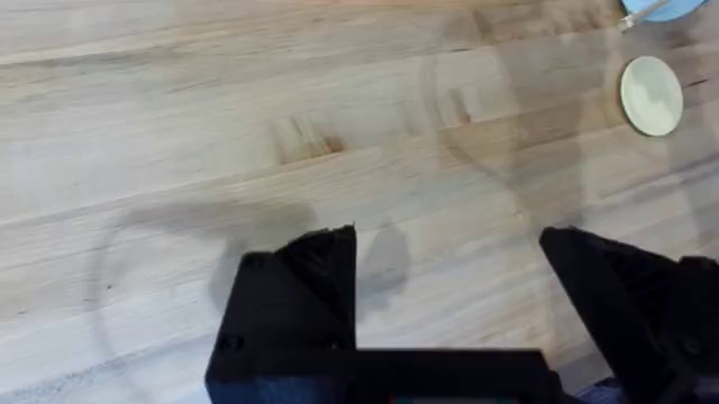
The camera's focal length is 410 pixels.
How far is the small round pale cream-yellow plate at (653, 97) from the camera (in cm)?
59.2
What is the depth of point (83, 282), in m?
0.364
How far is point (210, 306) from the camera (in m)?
0.394
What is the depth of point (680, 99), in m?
0.593
